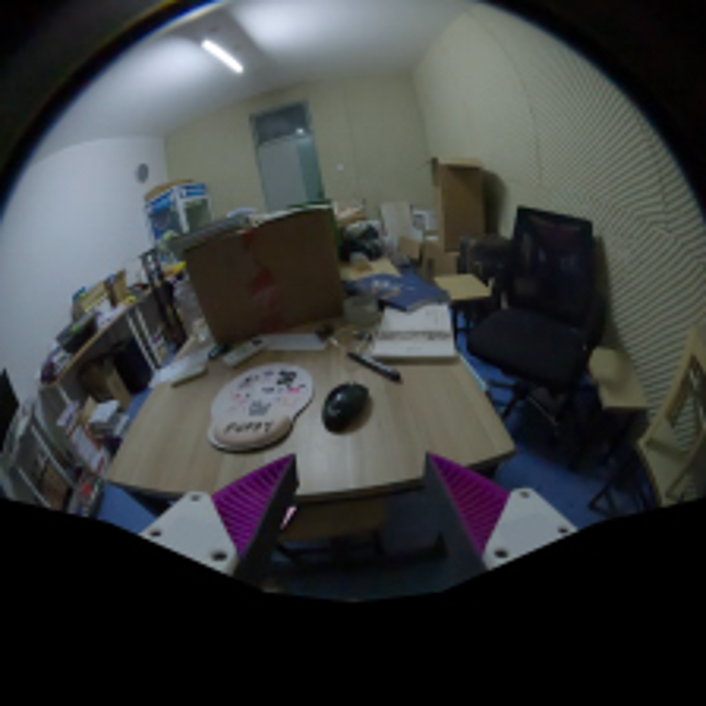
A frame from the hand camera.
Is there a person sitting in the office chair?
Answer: No, it's empty.
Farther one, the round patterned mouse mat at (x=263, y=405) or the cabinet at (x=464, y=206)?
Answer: The cabinet
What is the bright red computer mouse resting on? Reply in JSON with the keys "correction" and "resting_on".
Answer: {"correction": "The computer mouse is black, not bright red.", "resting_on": "the wooden desk"}
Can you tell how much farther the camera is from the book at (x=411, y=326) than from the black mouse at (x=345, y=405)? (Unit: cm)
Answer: Around 21.1 centimetres
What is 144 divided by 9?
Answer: 144 divided by 9 is 16.
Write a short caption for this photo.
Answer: A gripper faces a cluttered wooden desk in a busy room.
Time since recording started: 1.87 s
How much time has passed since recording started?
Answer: 1.87 s
